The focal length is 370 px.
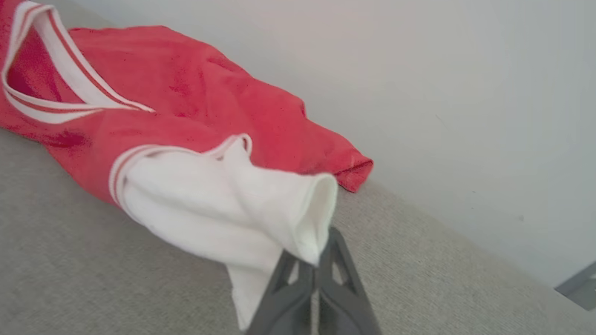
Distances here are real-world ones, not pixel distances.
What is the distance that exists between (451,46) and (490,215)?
229mm

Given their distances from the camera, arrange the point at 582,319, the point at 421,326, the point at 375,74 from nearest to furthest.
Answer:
the point at 421,326 → the point at 582,319 → the point at 375,74

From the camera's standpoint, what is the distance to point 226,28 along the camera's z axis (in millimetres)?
493

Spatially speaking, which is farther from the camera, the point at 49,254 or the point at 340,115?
the point at 340,115

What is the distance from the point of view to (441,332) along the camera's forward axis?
254mm

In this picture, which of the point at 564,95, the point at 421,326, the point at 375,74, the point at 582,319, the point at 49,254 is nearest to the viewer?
the point at 49,254

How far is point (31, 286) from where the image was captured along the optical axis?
20.8 centimetres

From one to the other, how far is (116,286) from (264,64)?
0.356 metres

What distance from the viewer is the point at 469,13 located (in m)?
0.353

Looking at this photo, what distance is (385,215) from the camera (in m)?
0.322

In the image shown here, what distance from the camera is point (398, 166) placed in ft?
1.615

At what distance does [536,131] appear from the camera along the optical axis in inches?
15.16

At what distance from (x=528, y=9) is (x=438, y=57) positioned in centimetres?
9.1

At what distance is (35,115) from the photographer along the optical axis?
0.863ft

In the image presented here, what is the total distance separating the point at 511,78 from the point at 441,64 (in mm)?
71

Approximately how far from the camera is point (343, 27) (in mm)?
420

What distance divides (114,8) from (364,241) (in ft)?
1.714

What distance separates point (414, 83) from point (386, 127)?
71mm

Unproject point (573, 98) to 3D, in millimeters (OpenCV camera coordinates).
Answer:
(273, -68, 352)

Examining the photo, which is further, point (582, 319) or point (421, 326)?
point (582, 319)

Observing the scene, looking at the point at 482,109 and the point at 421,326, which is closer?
the point at 421,326

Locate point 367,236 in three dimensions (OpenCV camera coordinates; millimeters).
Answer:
(57, 56, 297)

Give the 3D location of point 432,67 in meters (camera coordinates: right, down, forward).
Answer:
(0.148, -0.110, 0.400)
